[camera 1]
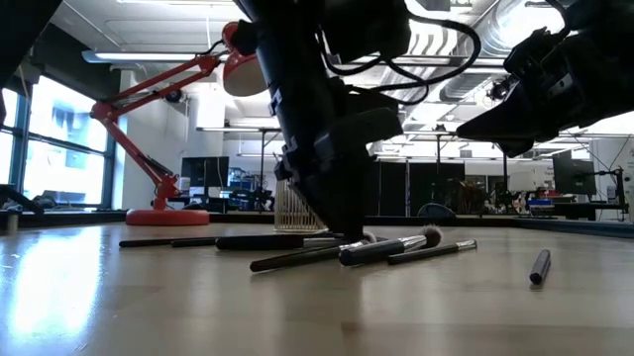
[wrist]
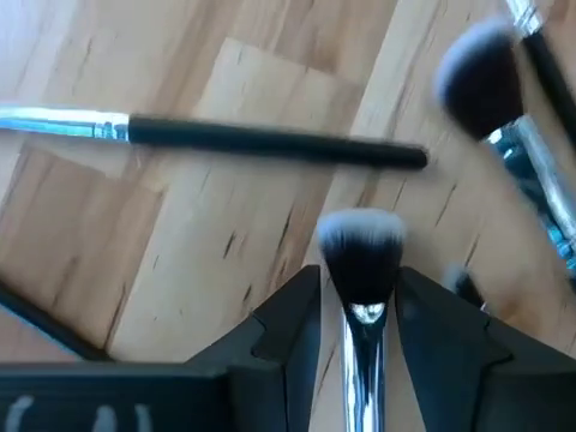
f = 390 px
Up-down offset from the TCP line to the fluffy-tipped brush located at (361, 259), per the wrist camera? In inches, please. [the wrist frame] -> 0.6 inches up
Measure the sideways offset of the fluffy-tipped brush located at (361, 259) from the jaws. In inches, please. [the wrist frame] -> 0.1 inches left
